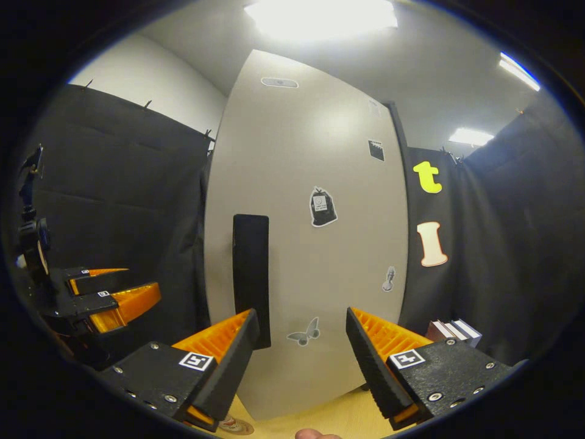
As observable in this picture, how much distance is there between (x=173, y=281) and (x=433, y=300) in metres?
1.218

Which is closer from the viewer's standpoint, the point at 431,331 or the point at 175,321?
the point at 431,331

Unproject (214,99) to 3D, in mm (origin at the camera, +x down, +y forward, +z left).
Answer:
(-1407, 1528, 815)

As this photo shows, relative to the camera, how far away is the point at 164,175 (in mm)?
845

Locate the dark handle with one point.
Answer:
(251, 277)

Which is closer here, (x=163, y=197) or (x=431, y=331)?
(x=431, y=331)

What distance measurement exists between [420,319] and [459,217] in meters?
0.566

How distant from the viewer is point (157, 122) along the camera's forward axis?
2.581 feet

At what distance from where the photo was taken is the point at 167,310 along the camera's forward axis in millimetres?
734

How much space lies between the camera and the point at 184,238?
33.41 inches

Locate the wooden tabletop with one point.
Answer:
[330, 414]

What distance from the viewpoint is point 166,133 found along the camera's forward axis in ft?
2.796

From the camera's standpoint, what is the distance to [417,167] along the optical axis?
856 mm

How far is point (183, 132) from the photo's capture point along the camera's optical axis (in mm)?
975

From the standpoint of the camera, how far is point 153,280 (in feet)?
2.443

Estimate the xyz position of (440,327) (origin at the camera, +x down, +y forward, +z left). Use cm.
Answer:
(31.4, 31.5, -37.7)

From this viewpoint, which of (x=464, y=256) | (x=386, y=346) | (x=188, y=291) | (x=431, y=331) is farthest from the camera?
(x=188, y=291)

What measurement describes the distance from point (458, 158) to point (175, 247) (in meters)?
1.581

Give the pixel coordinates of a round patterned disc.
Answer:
(234, 425)

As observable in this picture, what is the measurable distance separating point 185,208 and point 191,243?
0.202 metres
